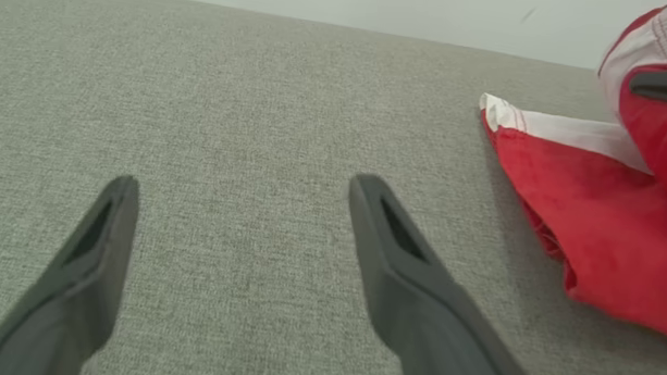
### Report the depth value at the point at (x=340, y=227).
Options: 48 cm | 195 cm | 24 cm | 97 cm
24 cm

### Work out which of the point at (x=133, y=362) and the point at (x=57, y=87) is closer to the camera.
Options: the point at (x=133, y=362) | the point at (x=57, y=87)
the point at (x=133, y=362)

### How far is the point at (x=258, y=157) from me, looking through this camera?
Options: 26 cm | 54 cm
26 cm

### For this image, determine the depth of the point at (x=551, y=216).
Options: 25 cm | 38 cm | 56 cm
25 cm

### What's the distance from my viewpoint to the point at (x=575, y=289)?
Options: 100 cm | 36 cm | 22 cm | 60 cm
22 cm

### Camera distance of the point at (x=11, y=367)?
Options: 6 cm | 10 cm
6 cm

